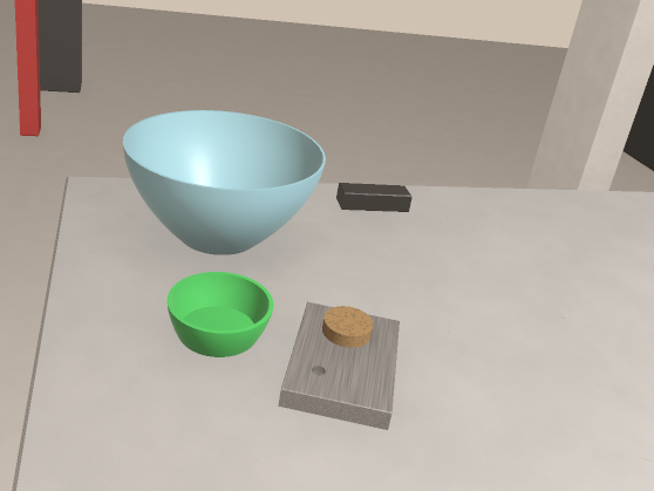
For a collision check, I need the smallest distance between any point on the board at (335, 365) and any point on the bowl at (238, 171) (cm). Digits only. 5.8
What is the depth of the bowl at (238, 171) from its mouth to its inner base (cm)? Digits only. 6.1
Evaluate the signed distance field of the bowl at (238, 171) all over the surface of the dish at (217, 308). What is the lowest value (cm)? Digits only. 3.0
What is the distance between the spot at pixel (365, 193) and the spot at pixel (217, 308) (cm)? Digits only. 18.9
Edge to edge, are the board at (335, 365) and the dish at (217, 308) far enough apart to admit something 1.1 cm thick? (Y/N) Y.
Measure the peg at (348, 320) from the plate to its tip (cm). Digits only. 0.8
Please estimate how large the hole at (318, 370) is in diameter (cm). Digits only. 0.8
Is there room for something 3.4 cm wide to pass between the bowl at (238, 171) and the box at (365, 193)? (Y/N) Y.
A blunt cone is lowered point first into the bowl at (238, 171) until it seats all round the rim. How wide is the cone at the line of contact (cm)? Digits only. 13.3
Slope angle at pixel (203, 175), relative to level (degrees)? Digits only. 54
